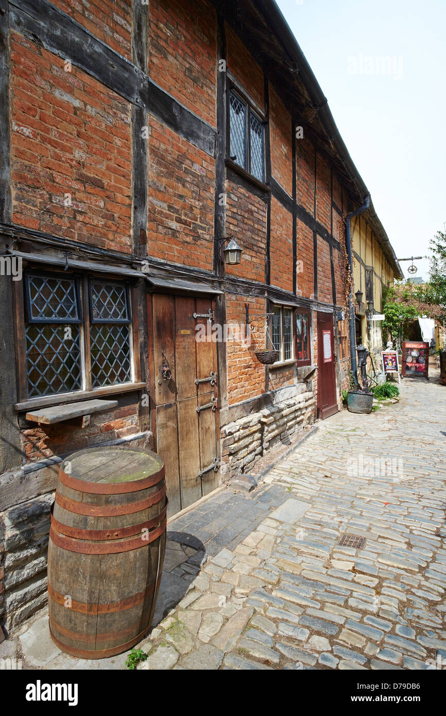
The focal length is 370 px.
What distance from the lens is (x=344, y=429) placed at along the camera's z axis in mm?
7770

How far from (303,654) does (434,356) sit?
2626 cm

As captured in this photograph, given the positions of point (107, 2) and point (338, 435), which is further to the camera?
point (338, 435)

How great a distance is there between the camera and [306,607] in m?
2.64

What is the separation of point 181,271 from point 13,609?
3066 millimetres

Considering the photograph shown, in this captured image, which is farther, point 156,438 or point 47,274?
point 156,438

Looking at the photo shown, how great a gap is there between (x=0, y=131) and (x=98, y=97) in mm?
1008

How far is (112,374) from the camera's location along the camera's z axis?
315 centimetres

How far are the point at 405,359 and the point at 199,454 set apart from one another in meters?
14.6

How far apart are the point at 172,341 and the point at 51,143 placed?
1939 millimetres

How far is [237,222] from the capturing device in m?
4.96

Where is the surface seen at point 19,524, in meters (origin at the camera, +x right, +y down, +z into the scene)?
(-1.30, 1.06, 2.35)

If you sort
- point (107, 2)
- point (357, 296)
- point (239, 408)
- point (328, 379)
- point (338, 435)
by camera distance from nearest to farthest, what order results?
1. point (107, 2)
2. point (239, 408)
3. point (338, 435)
4. point (328, 379)
5. point (357, 296)

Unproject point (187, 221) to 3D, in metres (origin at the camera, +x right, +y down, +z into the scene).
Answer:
(-0.38, -1.48, 3.99)

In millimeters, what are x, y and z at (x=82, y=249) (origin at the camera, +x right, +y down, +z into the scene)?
(-1057, -817, 2762)

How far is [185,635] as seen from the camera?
2.36 m

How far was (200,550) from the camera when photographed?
10.8 feet

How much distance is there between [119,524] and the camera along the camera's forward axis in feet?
6.75

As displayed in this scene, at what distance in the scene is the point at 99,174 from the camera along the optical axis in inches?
115

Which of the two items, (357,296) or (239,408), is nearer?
(239,408)

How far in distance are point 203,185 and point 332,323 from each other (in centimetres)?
644

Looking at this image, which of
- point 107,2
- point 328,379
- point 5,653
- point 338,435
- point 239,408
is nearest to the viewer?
point 5,653

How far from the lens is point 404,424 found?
809 cm
